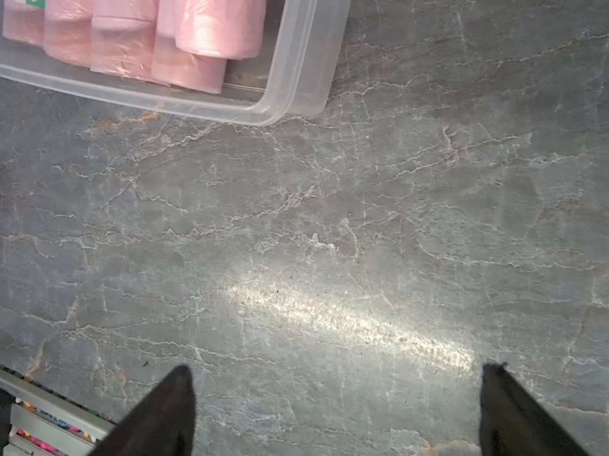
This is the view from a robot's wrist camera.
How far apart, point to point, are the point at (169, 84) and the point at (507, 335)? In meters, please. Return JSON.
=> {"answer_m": 0.264}
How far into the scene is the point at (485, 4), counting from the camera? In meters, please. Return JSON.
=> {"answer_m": 0.199}
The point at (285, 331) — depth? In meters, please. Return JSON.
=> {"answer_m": 0.283}
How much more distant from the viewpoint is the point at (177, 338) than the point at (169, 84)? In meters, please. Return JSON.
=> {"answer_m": 0.076}
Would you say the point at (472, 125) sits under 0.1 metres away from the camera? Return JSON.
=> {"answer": false}
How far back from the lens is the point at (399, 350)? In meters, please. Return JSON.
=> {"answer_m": 0.253}
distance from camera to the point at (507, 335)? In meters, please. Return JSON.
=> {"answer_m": 0.225}
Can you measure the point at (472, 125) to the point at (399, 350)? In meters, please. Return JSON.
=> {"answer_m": 0.145}
